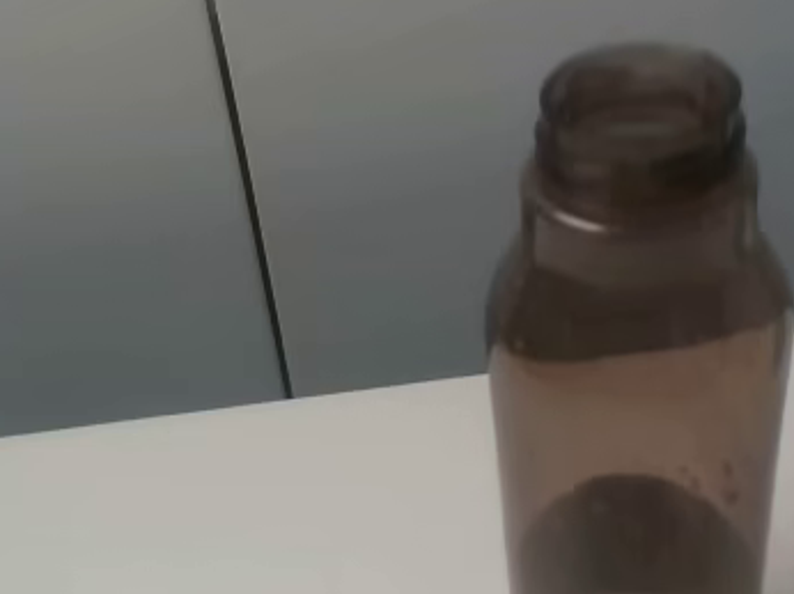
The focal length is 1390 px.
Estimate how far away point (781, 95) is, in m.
0.612
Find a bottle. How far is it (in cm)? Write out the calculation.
Position in the image: (641, 294)
Endpoints: (493, 415), (776, 448)
Apparent size = √((776 − 493)² + (448 − 415)²) = 285 px
Actual size ≈ 6.1 cm
Depth = focal length × actual size / apparent size = 1390 × 6.1 / 285 = 29.8 cm
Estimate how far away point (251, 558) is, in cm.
46.5
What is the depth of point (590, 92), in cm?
27.8
